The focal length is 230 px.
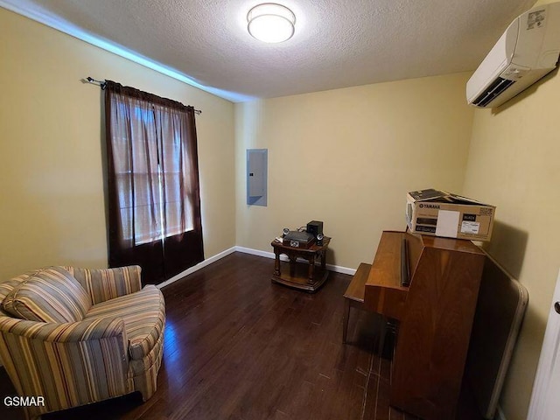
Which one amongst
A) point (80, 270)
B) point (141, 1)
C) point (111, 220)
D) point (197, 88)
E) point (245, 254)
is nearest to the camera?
point (141, 1)

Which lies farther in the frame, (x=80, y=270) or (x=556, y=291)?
(x=80, y=270)

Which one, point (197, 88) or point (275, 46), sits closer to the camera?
point (275, 46)

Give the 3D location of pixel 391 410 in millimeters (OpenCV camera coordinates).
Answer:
(696, 1252, 1450)

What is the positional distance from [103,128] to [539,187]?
10.5 feet

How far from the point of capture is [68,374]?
4.18ft

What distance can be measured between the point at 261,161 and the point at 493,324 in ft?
10.3

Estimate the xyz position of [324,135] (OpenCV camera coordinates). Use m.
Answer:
(0.61, -1.03, 3.20)

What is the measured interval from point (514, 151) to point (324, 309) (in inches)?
80.3

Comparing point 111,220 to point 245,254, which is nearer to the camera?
point 111,220

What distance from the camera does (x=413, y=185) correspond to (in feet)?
9.16

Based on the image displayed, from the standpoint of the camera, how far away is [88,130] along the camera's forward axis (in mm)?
2080

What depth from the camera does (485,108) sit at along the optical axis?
1.96 m

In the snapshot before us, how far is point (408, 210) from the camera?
181 cm

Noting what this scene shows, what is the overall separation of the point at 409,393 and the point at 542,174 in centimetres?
143

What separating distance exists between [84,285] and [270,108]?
120 inches

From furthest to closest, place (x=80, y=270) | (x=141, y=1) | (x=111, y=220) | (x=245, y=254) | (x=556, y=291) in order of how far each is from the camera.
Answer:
(x=245, y=254) → (x=111, y=220) → (x=80, y=270) → (x=141, y=1) → (x=556, y=291)

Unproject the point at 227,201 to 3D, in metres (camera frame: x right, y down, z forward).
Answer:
(-0.88, -0.14, 3.87)

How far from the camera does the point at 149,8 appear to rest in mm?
1542

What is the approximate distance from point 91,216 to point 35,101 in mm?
974

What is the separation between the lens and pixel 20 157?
1.71 meters

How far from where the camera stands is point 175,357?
1.83 m

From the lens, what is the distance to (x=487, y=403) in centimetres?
137
